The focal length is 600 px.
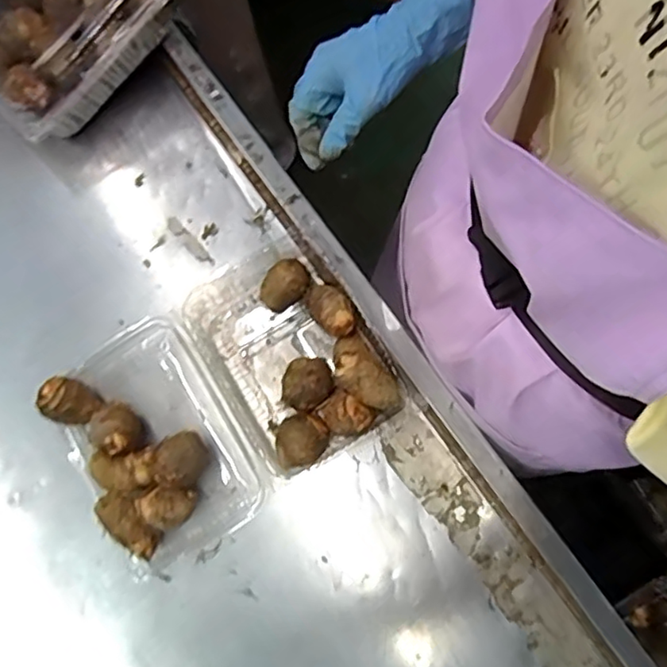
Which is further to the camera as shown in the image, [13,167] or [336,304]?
[13,167]

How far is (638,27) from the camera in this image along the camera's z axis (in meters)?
0.211

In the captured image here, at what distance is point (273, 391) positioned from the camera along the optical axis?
498 millimetres

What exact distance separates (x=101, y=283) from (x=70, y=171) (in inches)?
4.64

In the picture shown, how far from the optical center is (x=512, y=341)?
38.1cm

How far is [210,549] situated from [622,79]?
1.359 ft

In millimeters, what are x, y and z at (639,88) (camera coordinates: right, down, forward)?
(108, -87, 212)

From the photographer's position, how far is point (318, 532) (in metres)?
0.477

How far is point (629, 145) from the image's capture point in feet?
0.677

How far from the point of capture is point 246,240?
0.522 m

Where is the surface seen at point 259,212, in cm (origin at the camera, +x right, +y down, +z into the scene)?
(-6.5, -10.6, 52.6)

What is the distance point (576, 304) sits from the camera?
10.31 inches

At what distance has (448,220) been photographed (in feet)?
1.317

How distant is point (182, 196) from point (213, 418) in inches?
7.85

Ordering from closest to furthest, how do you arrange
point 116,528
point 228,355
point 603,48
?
point 603,48
point 116,528
point 228,355

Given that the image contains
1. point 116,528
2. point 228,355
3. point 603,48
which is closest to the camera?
point 603,48

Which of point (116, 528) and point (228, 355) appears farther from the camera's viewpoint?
point (228, 355)

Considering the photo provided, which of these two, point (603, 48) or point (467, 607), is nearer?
point (603, 48)

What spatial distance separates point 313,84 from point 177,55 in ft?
0.522

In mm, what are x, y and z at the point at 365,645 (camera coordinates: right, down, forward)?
(25, 242, 466)

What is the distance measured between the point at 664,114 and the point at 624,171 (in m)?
0.021

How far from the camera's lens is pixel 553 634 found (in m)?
0.465

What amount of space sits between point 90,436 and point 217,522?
4.59 inches
